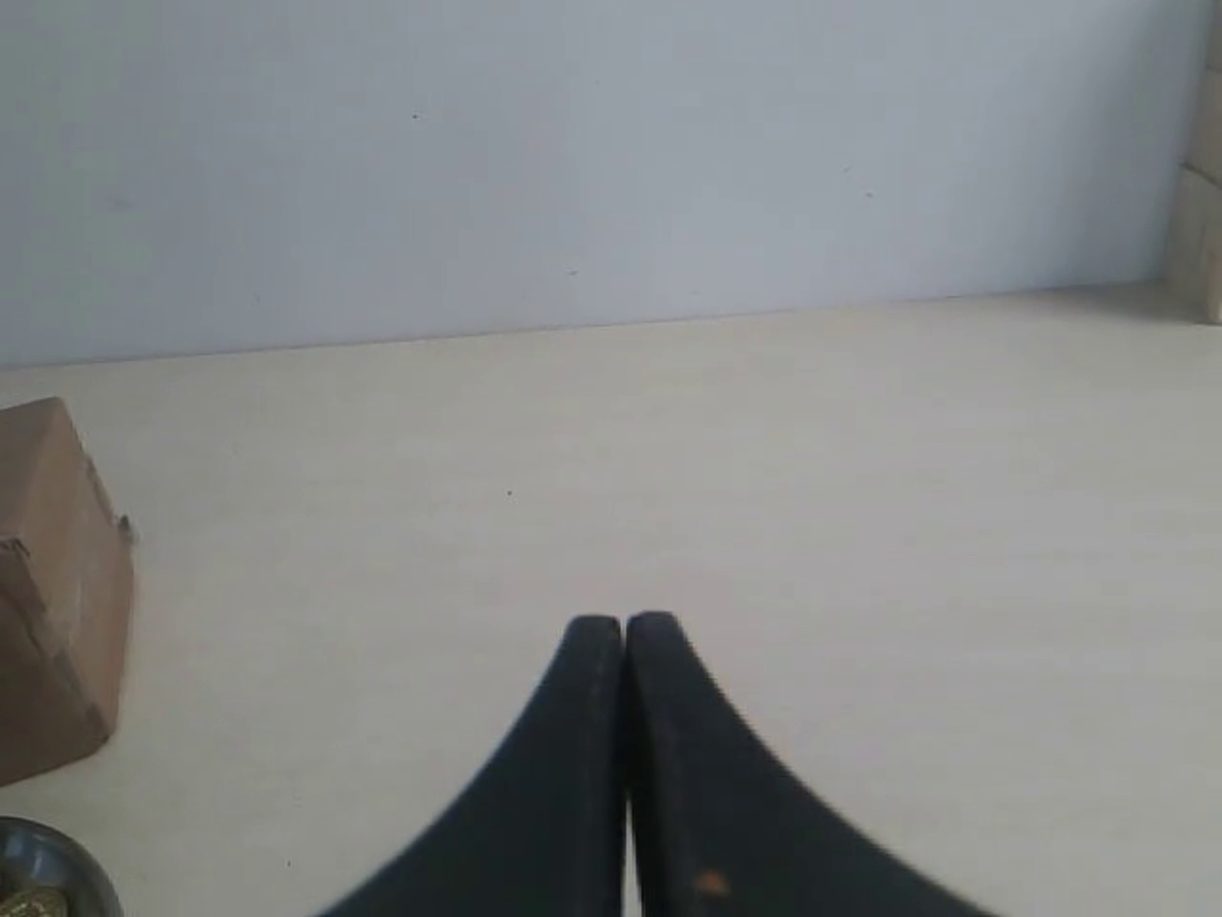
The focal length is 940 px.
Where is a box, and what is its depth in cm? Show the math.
Position in the image: (65, 553)
Edge pixels: (66, 413), (66, 763)
Size in pixels = 763 − 413 = 350 px
Real size ≈ 15.1 cm
Depth = focal length × real size ÷ size in pixels = 940 × 15.1 ÷ 350 = 40.6 cm
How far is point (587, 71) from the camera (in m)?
0.605
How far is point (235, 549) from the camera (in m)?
0.496
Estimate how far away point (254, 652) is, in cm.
42.5
